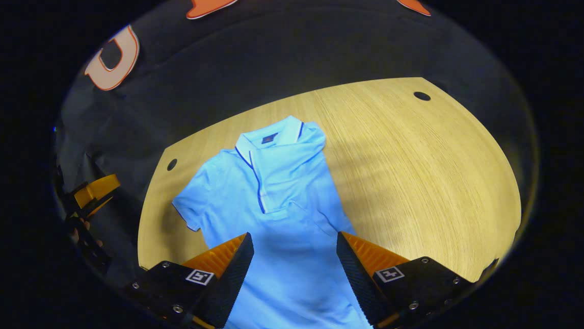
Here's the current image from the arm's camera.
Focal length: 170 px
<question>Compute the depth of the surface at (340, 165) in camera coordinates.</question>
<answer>27.8 cm</answer>
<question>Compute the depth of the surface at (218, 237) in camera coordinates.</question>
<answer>24.5 cm</answer>
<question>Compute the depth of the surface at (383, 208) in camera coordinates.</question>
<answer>20.4 cm</answer>
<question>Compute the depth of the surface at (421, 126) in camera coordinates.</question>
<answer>26.8 cm</answer>
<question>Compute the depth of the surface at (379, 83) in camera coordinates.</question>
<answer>41.2 cm</answer>
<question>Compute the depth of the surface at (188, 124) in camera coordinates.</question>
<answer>48.0 cm</answer>
